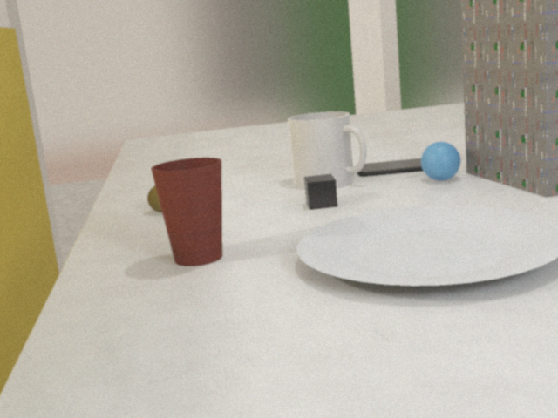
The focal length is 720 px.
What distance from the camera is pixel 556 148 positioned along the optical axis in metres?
0.873

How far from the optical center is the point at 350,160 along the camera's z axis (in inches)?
41.70

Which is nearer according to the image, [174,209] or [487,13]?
[174,209]

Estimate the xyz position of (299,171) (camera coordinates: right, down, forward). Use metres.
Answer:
(0.030, -0.055, 1.057)

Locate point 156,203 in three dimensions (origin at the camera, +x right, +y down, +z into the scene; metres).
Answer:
(-0.167, -0.008, 0.983)

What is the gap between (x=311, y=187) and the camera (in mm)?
930

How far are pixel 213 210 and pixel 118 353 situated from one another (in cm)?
22.3

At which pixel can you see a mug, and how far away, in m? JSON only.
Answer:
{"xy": [324, 147], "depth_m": 1.031}

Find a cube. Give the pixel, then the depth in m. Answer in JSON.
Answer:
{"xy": [321, 192], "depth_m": 0.932}

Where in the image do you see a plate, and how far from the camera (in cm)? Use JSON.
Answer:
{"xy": [432, 245], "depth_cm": 73.0}

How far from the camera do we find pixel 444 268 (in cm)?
65.9

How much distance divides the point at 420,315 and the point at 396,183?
19.40 inches

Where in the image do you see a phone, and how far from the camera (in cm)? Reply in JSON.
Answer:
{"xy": [391, 167], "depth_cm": 111.8}

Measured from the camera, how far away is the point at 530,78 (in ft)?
2.877

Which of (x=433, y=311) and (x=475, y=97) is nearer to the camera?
(x=433, y=311)

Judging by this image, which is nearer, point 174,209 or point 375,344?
point 375,344

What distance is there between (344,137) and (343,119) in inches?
1.00

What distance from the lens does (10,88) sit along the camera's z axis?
1.603 meters

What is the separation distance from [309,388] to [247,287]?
212mm

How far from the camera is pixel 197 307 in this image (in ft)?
2.086

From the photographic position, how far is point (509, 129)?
93.7 centimetres
